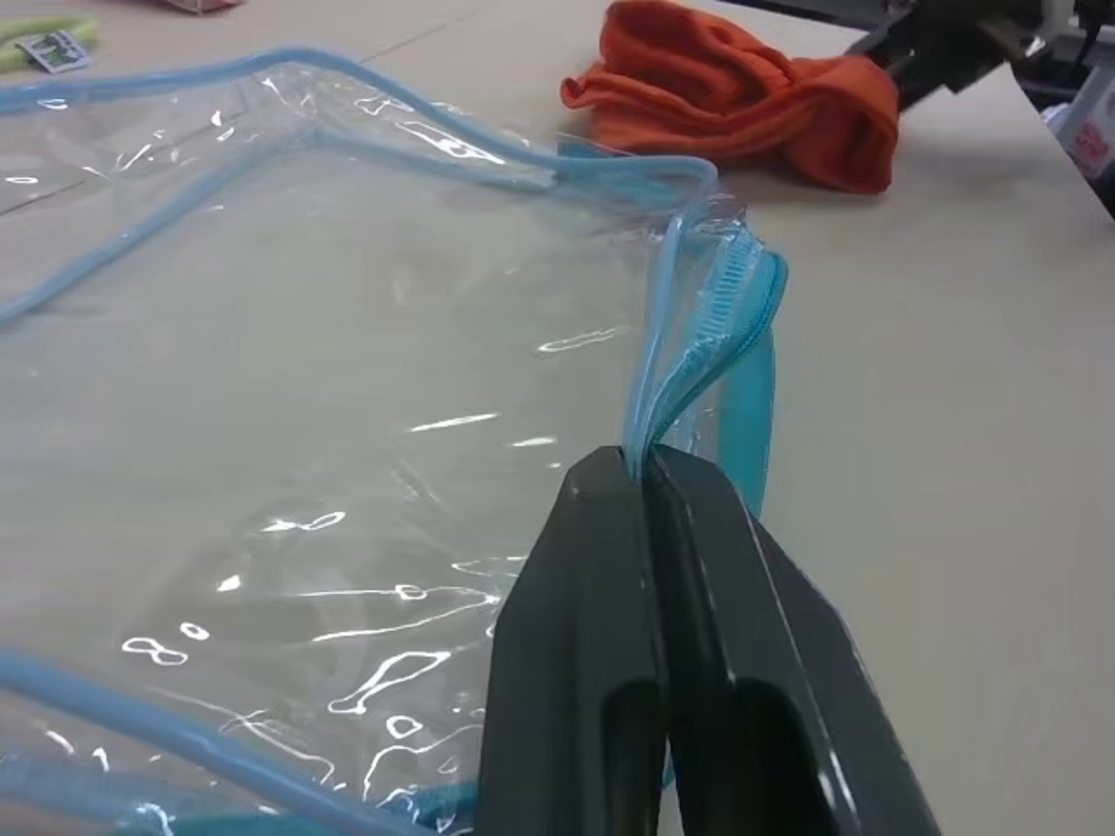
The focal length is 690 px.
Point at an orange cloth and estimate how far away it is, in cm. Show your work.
Pixel: (683, 82)
Endpoints: (591, 66), (897, 121)
Size in pixels = √((897 − 591)² + (121 − 66)²) = 311 px
Actual size ≈ 14.6 cm
Distance = focal length × actual size / size in pixels = 690 × 14.6 / 311 = 32.4 cm
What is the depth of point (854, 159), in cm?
30.4
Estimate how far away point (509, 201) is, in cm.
25.5
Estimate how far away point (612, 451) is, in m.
0.087
